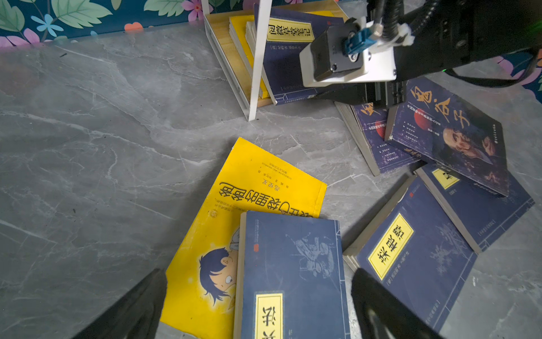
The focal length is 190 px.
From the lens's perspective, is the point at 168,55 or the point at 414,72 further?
the point at 168,55

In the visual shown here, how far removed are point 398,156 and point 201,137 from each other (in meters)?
0.319

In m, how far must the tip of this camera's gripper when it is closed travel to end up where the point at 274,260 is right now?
0.119

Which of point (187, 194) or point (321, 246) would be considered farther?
point (187, 194)

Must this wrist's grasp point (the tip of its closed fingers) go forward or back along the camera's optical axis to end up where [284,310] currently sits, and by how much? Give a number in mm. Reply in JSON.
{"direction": "forward", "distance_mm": 99}

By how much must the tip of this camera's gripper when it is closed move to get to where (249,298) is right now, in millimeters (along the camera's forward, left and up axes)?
(89, 9, -64)

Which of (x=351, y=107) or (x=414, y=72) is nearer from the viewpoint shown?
(x=414, y=72)

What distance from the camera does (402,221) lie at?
0.876 ft

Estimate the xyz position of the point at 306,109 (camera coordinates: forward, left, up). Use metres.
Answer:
(0.339, -0.083, 0.103)

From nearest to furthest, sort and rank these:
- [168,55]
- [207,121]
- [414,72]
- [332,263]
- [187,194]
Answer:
[414,72]
[332,263]
[187,194]
[207,121]
[168,55]

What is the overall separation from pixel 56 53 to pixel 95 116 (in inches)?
5.56

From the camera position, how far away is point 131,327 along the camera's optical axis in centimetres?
7.0

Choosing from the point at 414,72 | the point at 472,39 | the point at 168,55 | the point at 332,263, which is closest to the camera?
the point at 472,39

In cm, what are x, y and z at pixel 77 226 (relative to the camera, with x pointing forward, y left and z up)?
(22.1, 21.3, -6.0)

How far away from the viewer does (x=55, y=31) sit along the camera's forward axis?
1.072 feet

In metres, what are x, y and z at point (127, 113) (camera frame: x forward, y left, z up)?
(0.285, 0.199, 0.082)

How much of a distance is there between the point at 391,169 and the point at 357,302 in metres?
0.274

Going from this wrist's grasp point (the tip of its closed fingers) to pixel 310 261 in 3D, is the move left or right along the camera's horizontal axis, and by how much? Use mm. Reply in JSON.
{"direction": "right", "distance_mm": 60}

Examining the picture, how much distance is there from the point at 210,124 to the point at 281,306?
0.803ft

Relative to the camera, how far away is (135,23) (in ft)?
1.205

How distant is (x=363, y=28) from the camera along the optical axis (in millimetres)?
156

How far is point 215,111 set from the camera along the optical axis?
309mm

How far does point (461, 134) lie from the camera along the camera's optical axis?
33.0 cm

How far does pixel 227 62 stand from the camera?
11.93 inches

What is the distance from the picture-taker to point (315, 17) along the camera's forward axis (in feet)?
1.026

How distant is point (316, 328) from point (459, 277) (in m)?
0.219

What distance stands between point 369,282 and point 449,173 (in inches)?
14.01
